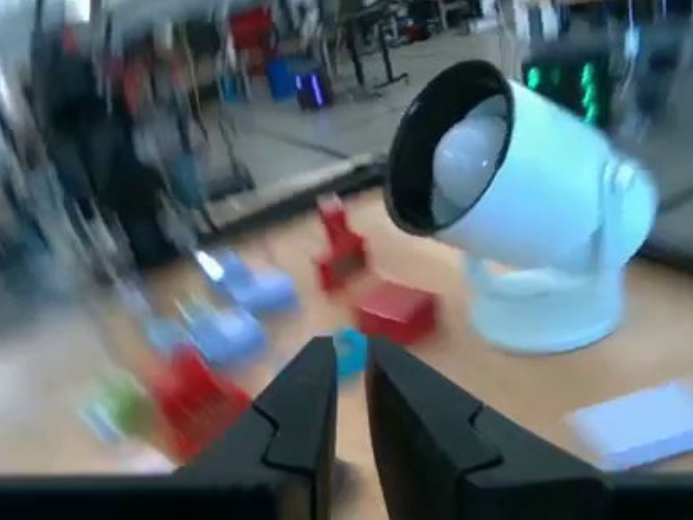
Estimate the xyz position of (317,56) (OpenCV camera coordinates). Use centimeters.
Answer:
(-25.3, -168.7, 454.4)

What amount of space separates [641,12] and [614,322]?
11.176ft

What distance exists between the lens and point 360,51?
4.57m

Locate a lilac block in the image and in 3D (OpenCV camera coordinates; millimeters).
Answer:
[650,421], at (154, 82, 288)

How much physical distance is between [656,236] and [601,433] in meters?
0.24

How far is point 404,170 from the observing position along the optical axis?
39.2 cm

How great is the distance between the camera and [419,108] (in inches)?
15.17

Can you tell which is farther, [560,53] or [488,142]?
[560,53]

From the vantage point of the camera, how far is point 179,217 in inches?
29.03

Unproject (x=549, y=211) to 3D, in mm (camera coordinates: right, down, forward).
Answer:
(119, -29, 334)

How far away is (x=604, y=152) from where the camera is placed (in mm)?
352

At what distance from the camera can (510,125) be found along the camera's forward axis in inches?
12.33

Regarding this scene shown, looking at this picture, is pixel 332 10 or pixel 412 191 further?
pixel 332 10

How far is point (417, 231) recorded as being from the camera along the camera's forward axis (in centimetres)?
34.4

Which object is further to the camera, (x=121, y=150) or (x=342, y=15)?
(x=342, y=15)

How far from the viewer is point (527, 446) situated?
0.212 feet

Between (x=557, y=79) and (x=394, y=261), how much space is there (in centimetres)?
333.2

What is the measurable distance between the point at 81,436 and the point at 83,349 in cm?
16.5
